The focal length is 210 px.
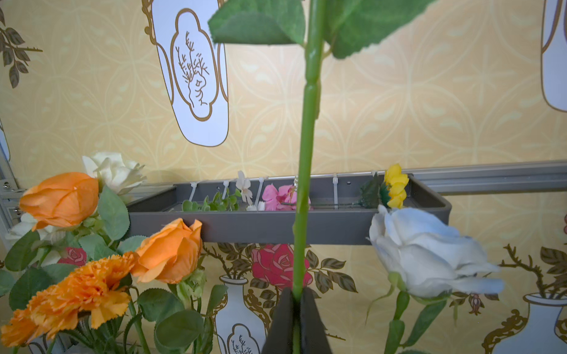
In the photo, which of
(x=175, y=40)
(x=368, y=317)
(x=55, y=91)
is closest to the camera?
(x=175, y=40)

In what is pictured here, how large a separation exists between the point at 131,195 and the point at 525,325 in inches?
26.57

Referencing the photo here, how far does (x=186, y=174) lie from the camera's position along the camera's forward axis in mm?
419

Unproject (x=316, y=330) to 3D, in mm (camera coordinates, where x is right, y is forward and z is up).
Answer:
(10, 62, -44)

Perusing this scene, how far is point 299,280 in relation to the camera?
8.6cm

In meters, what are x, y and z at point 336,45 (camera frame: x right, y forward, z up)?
(0.018, 0.068, 0.040)

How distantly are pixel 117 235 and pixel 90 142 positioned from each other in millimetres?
308

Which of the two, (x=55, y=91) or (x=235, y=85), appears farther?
(x=55, y=91)

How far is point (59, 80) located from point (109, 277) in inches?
17.88

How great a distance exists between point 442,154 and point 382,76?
5.71 inches

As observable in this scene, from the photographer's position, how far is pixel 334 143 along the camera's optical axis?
344mm

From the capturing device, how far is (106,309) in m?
0.185

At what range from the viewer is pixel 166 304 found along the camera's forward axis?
0.810 feet

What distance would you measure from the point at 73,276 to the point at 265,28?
247 mm

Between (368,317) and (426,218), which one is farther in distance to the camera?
(368,317)

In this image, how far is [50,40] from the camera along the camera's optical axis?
0.414m

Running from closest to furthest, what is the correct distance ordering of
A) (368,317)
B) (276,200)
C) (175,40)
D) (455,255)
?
(455,255) < (276,200) < (175,40) < (368,317)

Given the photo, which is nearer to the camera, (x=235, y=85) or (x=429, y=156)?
(x=429, y=156)

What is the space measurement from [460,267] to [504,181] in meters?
0.254

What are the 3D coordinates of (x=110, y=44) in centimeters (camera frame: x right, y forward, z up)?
(-31.1, 39.0, 22.3)

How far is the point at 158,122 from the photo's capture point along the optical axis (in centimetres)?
40.6

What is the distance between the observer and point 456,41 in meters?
0.277

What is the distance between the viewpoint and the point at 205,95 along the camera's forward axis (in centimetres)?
37.5
